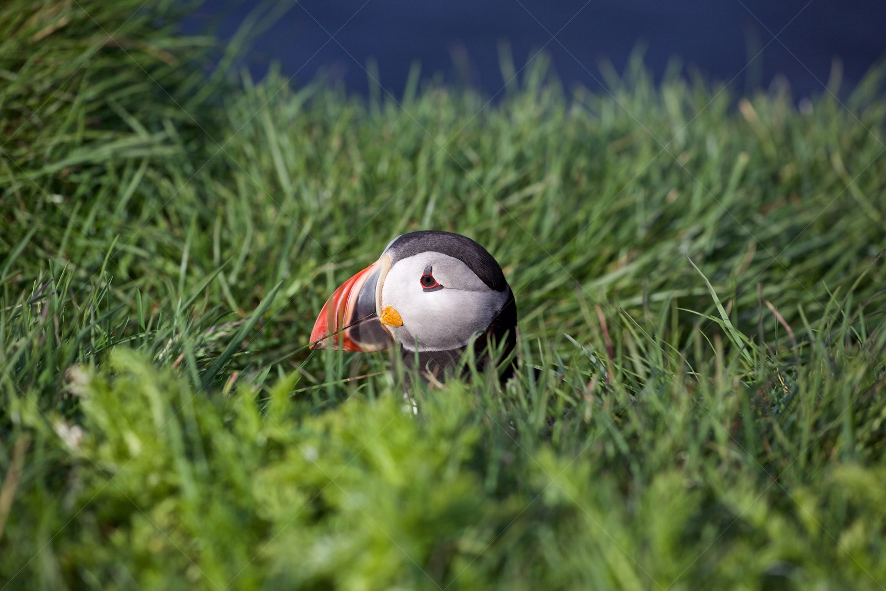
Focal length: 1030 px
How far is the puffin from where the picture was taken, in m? 0.425 m
